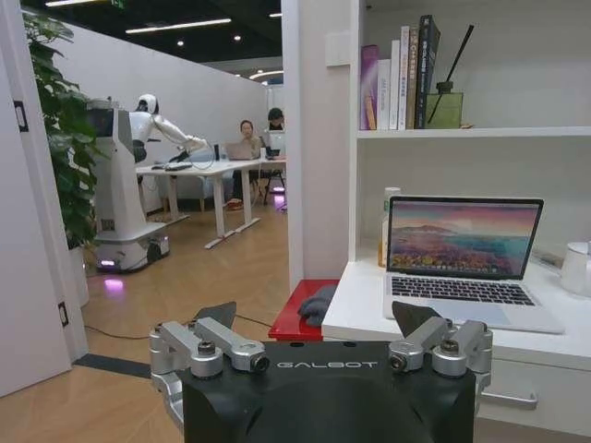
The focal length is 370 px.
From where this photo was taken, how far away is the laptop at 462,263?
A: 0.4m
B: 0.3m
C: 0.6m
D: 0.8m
D
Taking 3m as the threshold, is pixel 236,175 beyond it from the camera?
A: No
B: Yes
B
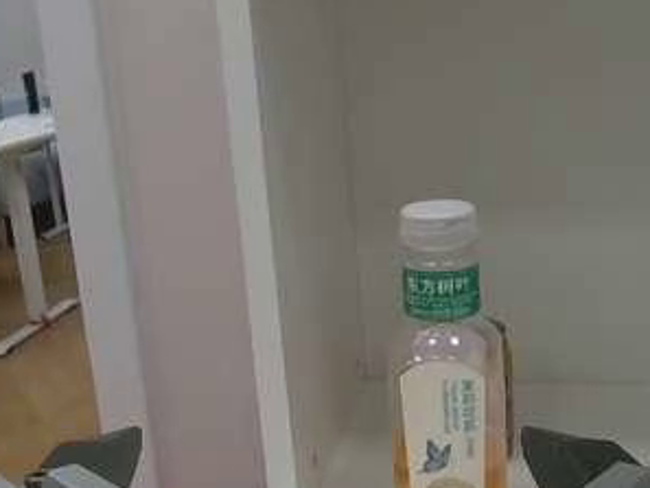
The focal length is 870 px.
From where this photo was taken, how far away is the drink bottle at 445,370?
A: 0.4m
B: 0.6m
A
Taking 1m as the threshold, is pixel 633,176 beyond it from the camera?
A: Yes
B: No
B
